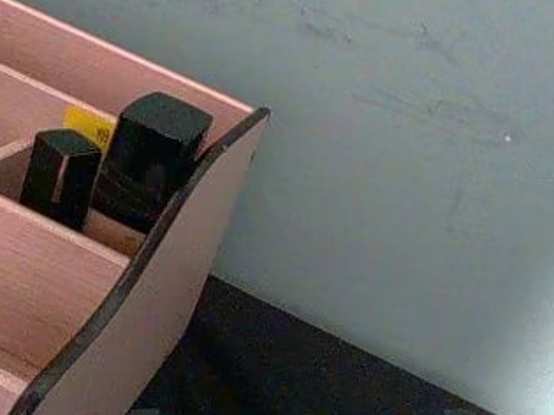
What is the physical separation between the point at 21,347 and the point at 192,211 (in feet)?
0.272

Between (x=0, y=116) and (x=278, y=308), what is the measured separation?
0.226m

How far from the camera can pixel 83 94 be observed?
1.118ft

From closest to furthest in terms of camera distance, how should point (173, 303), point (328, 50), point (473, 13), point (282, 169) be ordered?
point (173, 303)
point (473, 13)
point (328, 50)
point (282, 169)

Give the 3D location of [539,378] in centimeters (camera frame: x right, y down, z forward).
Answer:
(16.1, 10.5, 42.5)

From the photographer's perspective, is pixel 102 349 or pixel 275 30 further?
pixel 275 30

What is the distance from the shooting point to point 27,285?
0.249m

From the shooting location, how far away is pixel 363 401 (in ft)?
1.263

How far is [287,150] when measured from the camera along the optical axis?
1.366ft

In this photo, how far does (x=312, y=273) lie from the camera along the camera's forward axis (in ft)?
1.448

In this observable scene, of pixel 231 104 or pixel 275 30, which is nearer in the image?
pixel 231 104

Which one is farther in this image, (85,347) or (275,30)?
(275,30)

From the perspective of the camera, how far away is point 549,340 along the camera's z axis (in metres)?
0.414

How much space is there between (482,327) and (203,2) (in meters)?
0.256

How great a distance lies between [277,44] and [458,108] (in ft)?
0.352

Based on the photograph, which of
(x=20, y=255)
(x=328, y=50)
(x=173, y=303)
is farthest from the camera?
(x=328, y=50)

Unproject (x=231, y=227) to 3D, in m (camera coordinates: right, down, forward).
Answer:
(-0.029, 0.013, 0.447)

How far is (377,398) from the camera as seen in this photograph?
39.1cm

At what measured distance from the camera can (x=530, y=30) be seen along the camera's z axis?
35.6 cm

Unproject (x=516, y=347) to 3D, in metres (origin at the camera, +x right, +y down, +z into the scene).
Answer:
(0.146, 0.085, 0.422)

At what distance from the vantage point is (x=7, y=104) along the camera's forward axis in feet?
0.966

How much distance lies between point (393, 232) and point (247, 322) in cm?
10.2

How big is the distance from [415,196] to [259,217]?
99 mm
